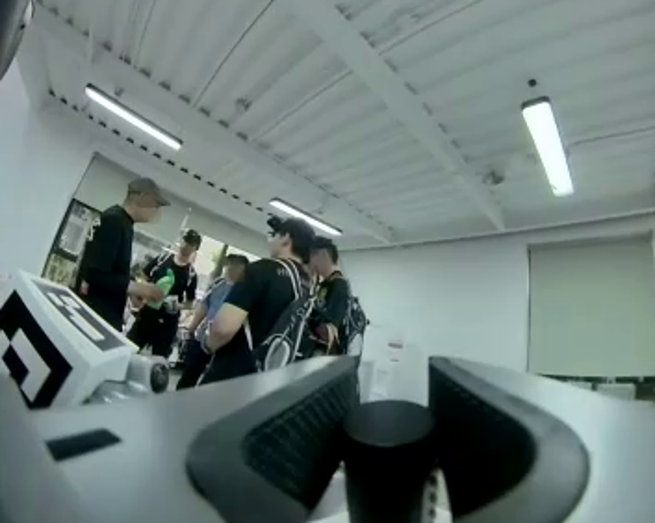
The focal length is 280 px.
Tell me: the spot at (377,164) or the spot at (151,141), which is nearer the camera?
I'd say the spot at (377,164).
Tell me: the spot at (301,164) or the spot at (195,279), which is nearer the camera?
I'd say the spot at (195,279).
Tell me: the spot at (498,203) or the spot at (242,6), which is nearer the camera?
I'd say the spot at (242,6).
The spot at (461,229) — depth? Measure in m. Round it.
The depth is 3.5 m.
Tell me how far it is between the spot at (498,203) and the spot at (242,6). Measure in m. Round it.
Close to 3.2 m.
